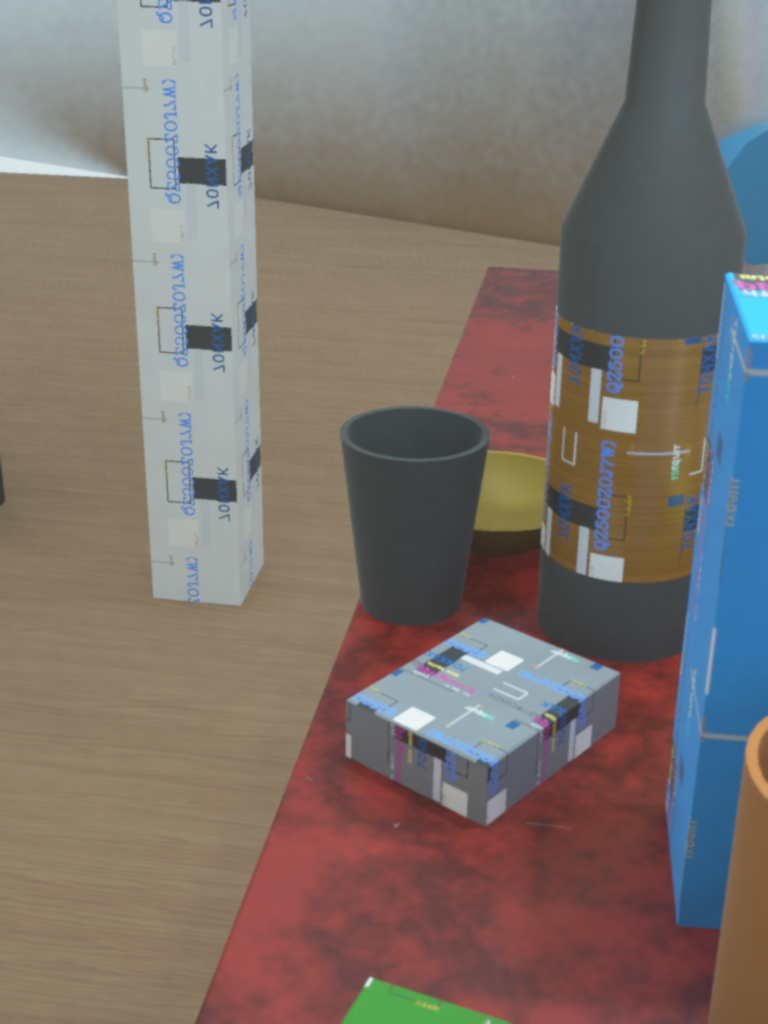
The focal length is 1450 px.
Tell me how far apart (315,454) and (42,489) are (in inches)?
20.68

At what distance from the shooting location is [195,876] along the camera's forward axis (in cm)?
167.1

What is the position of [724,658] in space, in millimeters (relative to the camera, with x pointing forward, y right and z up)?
(443, 104, -45)

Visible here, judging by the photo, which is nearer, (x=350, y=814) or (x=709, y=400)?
(x=350, y=814)

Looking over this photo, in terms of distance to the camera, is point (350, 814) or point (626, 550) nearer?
point (350, 814)

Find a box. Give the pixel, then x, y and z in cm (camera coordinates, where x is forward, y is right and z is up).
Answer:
(482,718), at (55.3, 3.8, -7.9)

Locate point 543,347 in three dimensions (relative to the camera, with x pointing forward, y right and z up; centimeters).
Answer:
(105.0, 11.5, 11.9)

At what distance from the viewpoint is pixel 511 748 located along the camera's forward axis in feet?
1.755

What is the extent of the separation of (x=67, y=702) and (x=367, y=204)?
9.633ft

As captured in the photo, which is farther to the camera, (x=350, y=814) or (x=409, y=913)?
(x=350, y=814)

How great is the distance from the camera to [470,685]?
57.4 centimetres

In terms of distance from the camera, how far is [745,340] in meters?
0.409

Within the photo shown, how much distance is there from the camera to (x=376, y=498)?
0.643 m

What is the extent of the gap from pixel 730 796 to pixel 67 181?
4.914m

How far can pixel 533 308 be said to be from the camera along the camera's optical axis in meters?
1.138

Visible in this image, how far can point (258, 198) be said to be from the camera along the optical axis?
4.856 m

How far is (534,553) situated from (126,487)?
2008 mm

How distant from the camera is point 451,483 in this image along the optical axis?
0.638m
